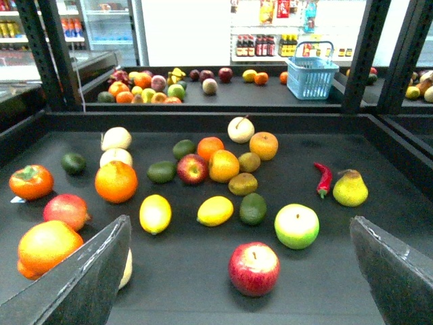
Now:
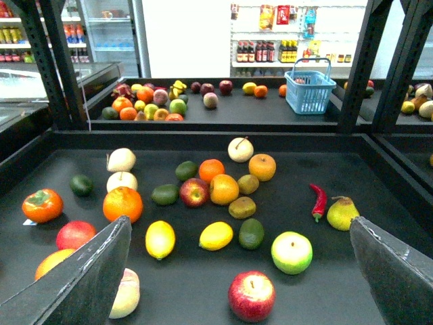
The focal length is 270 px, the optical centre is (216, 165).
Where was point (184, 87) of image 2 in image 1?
[183, 74]
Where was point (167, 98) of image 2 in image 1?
[165, 84]
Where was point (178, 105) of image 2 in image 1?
[176, 90]
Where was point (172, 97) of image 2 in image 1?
[171, 83]
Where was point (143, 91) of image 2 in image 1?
[140, 77]
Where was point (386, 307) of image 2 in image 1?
on the gripper
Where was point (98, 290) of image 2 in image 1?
on the gripper
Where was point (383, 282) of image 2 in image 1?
on the gripper
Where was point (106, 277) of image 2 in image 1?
on the gripper
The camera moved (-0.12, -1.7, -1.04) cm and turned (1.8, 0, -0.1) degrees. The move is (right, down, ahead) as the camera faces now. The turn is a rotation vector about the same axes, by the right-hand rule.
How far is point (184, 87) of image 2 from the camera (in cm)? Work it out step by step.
Same point in image 1: (183, 74)
Lens distortion: small
With the camera's turn undone = (183, 74) rotated by (-1.8, 0, 0.1) degrees = (183, 83)
Shift in y = 83 - 87 = -4 px, too small to triangulate
Estimated depth ~ 174.3 cm
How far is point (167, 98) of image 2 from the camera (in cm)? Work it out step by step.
Same point in image 1: (165, 84)
Lens distortion: small
With the camera's turn undone = (165, 84) rotated by (-1.8, 0, 0.1) degrees = (166, 93)
Shift in y = 93 - 98 = -5 px, too small to triangulate
Estimated depth ~ 154.7 cm
